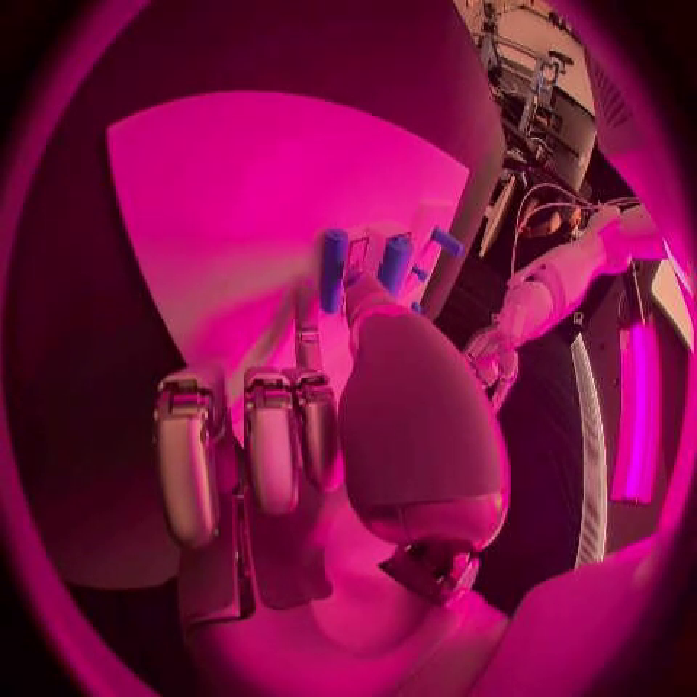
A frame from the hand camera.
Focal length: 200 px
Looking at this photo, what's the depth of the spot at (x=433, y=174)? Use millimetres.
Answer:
Looks like 166mm.
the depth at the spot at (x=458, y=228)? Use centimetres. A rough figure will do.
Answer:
Maybe 34cm.
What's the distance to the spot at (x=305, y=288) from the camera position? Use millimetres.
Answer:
132mm from the camera.
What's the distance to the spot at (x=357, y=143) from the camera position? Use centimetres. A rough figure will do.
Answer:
The spot at (x=357, y=143) sits about 9cm away.
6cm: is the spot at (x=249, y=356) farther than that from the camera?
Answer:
yes
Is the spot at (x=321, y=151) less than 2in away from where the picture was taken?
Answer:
no
